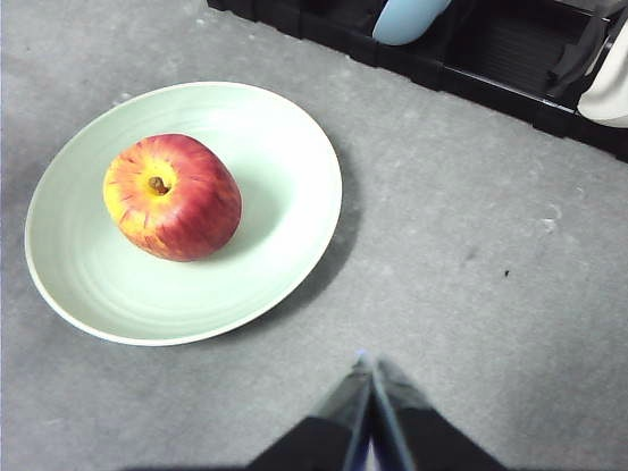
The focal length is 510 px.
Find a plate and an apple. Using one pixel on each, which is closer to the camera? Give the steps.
Plate: pixel (127, 295), depth ~ 31.5 cm
Apple: pixel (173, 198), depth ~ 27.5 cm
Comparison: 27.5 < 31.5
Closer: apple
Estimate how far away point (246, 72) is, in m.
0.413
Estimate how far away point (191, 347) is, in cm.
30.9
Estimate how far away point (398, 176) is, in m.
0.361
